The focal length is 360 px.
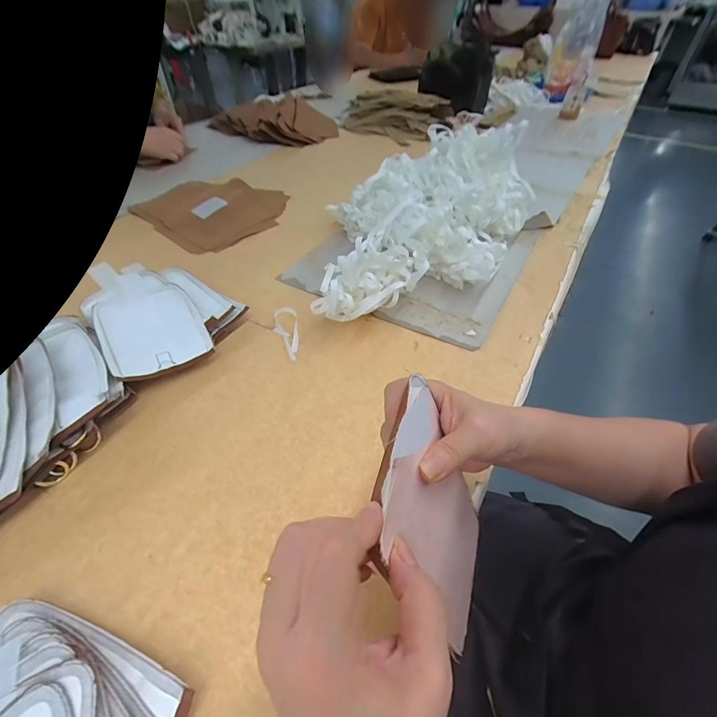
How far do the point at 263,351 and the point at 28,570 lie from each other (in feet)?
1.03

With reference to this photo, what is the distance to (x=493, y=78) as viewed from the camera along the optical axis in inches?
49.90

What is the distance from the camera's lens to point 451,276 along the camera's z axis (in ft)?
1.85

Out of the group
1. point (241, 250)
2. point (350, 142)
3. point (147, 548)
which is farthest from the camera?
point (350, 142)

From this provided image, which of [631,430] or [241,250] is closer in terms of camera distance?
[631,430]

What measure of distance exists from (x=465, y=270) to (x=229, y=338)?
0.37 metres

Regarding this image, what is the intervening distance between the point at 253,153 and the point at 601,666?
118.4 cm

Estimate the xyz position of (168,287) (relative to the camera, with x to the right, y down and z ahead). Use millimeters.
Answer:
(-298, -112, 560)

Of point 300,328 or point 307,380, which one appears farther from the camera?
point 300,328

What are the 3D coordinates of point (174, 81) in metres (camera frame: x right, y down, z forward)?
(-0.979, -1.476, 1.903)

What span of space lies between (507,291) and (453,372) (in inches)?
8.59

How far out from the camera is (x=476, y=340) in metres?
0.50

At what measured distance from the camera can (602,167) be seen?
0.94m

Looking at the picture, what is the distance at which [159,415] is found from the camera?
0.43 metres

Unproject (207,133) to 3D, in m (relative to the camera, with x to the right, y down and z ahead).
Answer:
(-0.451, -0.673, 1.068)

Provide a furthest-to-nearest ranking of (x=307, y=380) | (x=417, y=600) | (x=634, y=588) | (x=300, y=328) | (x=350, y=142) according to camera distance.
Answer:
(x=350, y=142) → (x=300, y=328) → (x=307, y=380) → (x=634, y=588) → (x=417, y=600)

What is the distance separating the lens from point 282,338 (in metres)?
0.51

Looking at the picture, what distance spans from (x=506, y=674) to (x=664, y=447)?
0.772 feet

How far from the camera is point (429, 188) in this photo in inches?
24.93

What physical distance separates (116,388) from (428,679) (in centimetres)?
41.2

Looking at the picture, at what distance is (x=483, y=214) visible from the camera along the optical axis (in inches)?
22.92

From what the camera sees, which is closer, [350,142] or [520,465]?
[520,465]

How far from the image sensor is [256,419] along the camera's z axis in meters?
0.42
